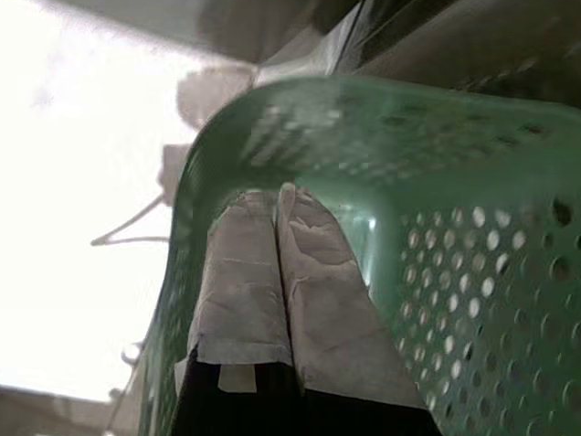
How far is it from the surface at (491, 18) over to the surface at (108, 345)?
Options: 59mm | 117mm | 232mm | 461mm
461mm
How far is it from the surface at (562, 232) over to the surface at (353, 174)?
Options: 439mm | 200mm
200mm
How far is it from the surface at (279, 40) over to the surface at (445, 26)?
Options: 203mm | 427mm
203mm
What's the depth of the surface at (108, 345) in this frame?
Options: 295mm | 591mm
591mm
